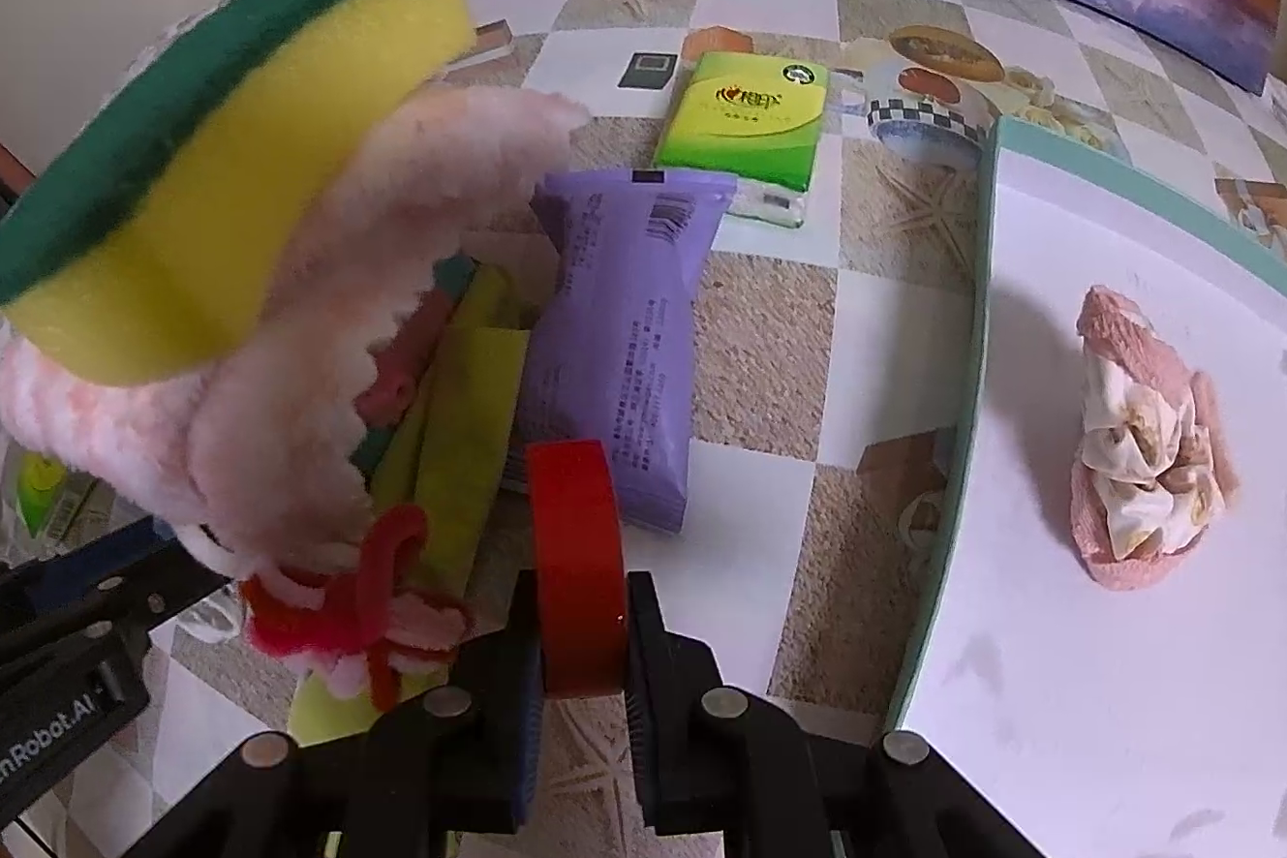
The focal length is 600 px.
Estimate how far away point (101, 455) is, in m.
0.088
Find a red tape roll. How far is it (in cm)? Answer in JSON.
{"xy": [578, 555], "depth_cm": 10.2}
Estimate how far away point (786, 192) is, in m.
0.157
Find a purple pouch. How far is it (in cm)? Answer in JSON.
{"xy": [611, 350], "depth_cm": 14.5}
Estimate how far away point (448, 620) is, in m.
0.128
